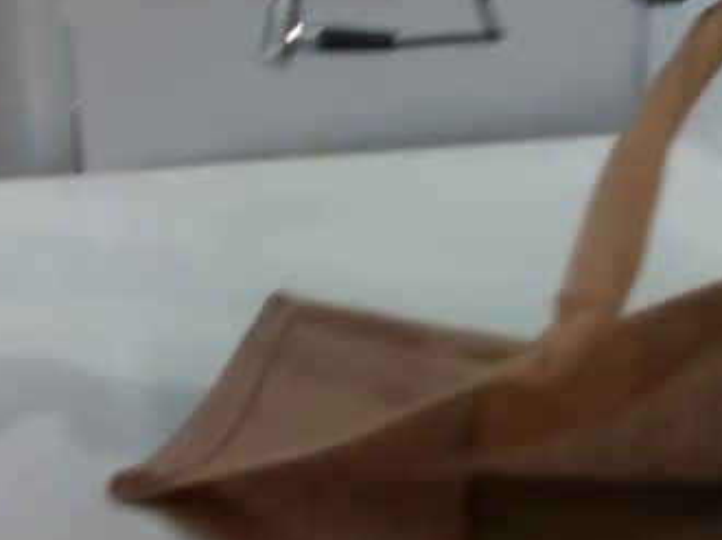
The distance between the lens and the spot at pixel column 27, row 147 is 34.8in.
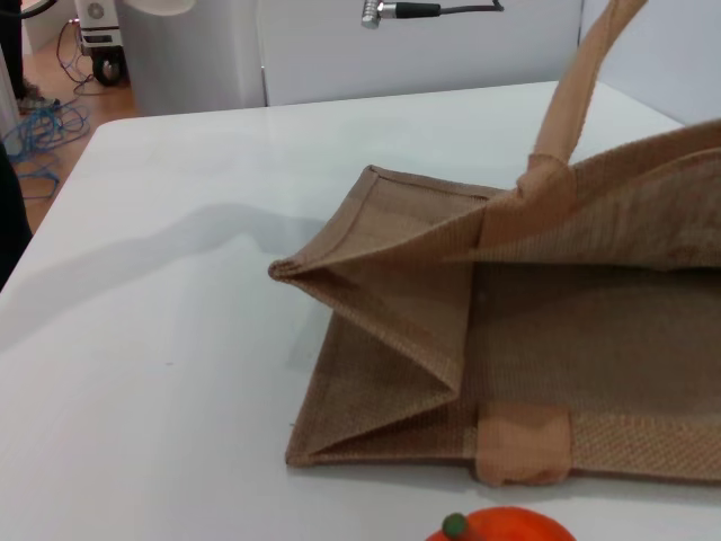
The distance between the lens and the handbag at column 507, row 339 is 15.4in.
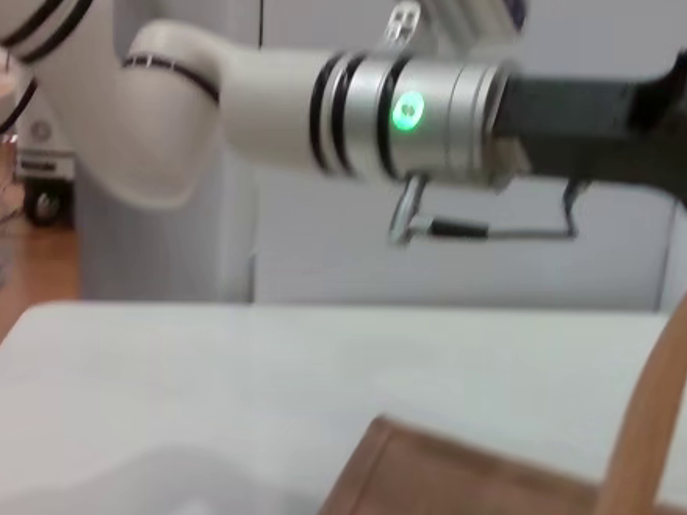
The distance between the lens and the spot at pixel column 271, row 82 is 18.4in.
